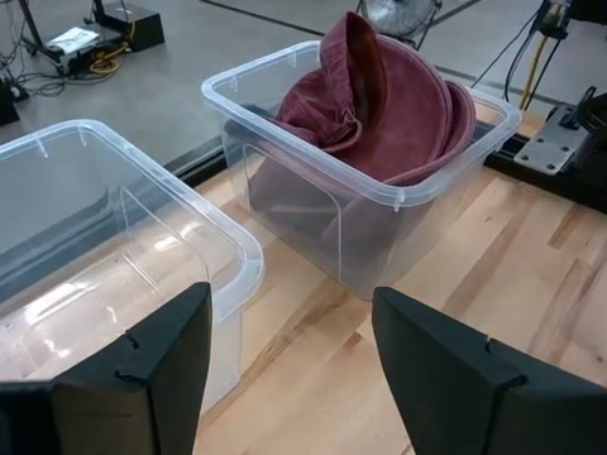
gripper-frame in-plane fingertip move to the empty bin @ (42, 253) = Left 232mm, down 106mm.
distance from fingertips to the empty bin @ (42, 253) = 380mm.
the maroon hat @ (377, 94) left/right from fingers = Right 101mm.
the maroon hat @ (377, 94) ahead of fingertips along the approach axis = 318mm.
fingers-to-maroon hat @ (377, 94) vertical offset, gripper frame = Up 45mm.
